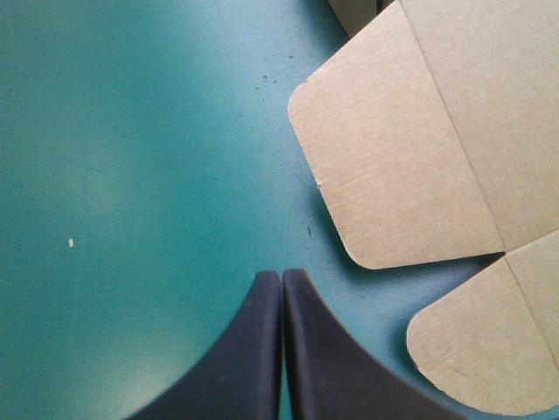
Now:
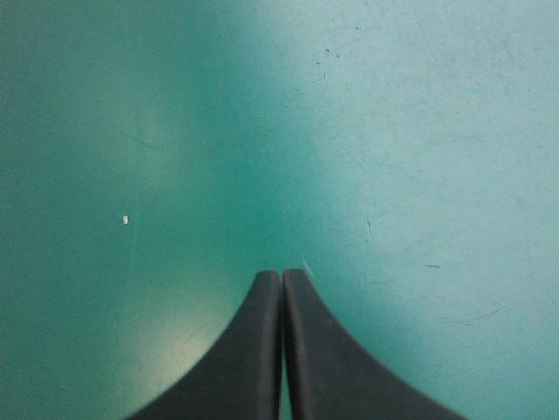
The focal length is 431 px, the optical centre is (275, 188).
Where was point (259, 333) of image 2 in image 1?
on the gripper
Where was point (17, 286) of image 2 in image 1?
out of view
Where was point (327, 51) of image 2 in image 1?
[265, 77]
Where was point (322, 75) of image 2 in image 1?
[261, 98]
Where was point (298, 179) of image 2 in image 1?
[242, 194]
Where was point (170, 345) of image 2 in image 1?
[118, 365]
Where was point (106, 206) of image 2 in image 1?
[50, 230]
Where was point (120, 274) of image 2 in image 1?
[65, 298]
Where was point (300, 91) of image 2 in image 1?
[241, 113]
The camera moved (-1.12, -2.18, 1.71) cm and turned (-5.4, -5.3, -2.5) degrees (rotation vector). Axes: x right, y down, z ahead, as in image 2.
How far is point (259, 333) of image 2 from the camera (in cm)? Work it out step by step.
In image 1: it moves with the camera, so can't triangulate
Estimated depth ≈ 8.4 cm
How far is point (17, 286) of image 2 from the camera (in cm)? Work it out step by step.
In image 1: out of view, so can't triangulate
Estimated depth ≈ 35.2 cm
